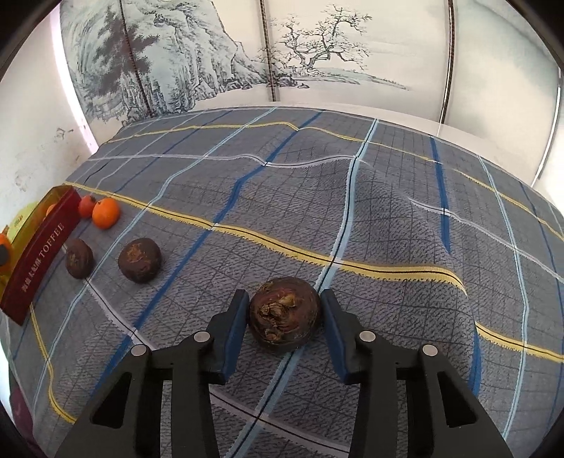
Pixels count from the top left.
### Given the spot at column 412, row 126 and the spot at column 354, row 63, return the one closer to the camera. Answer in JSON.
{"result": "spot at column 412, row 126"}

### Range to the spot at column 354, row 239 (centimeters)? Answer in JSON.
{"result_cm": 15.4}

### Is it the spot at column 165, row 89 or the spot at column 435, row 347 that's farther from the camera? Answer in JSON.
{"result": "spot at column 165, row 89"}

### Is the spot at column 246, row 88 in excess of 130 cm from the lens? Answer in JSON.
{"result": false}

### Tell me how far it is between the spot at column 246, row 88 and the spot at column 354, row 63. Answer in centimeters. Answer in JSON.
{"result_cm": 32.5}

